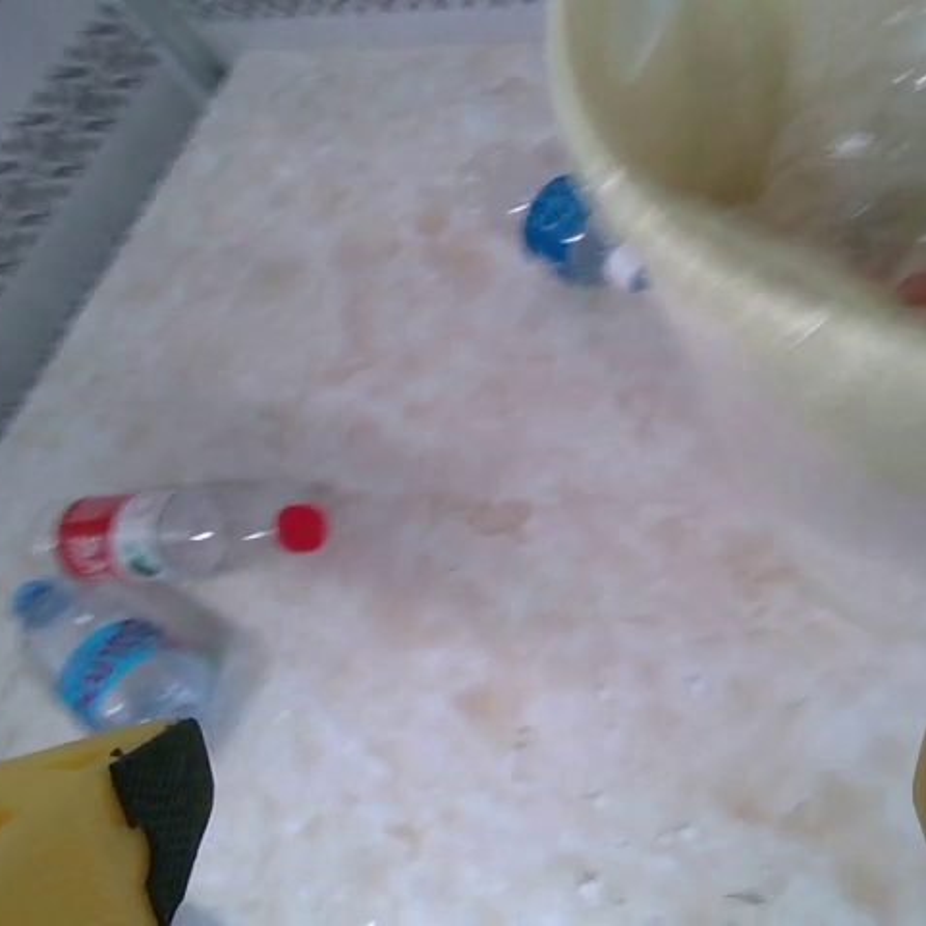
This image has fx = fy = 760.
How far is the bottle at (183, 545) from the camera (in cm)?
51.2
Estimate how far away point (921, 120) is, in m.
0.235
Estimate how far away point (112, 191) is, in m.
0.792
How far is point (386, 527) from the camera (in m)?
0.510
